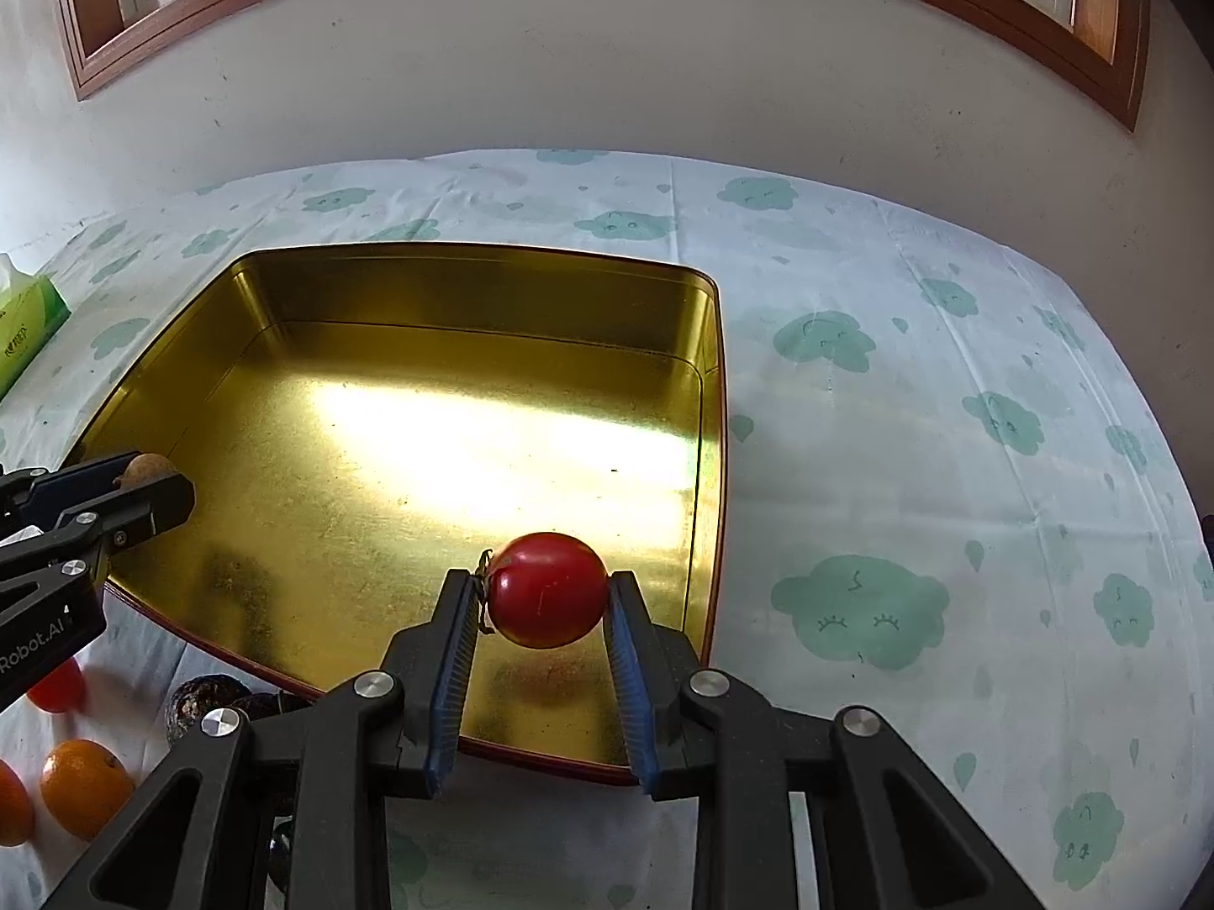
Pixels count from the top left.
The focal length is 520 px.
Between the red tomato seen at <548, 583> and the rough dark fruit seen at <197, 697>, the distance is 0.11 metres.
To fit around the red tomato seen at <548, 583>, the fingers should spread 0.03 metres.
The distance between the lens and the rough dark fruit seen at <197, 697> is 0.12 metres.
